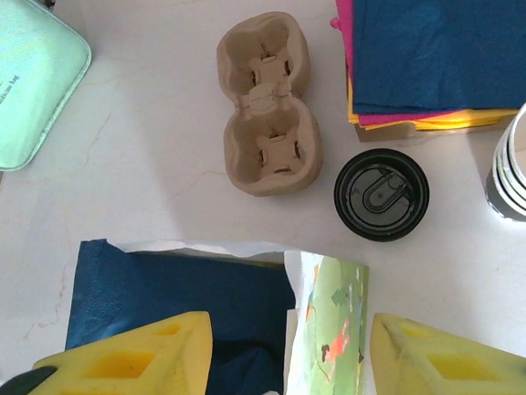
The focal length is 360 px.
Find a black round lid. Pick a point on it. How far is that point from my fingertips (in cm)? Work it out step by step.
Where the fingertips would meet: at (291, 330), depth ~ 9.4 cm
Black round lid: at (382, 190), depth ~ 35.9 cm
Forward = object depth - fingertip depth = 35.9 - 9.4 = 26.5 cm
Right of the fingertips ~ 9.5 cm
Down from the fingertips ~ -4.5 cm
Distance = sqrt(forward**2 + right**2 + down**2) = sqrt(26.5**2 + 9.5**2 + (-4.5)**2) = 28.5 cm
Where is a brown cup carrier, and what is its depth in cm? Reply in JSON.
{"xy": [272, 133], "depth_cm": 42.8}
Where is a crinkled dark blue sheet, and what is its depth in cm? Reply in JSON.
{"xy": [440, 46], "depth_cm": 35.1}
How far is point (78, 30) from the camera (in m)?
0.628
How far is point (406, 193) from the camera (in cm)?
35.1
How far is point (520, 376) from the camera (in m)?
0.062
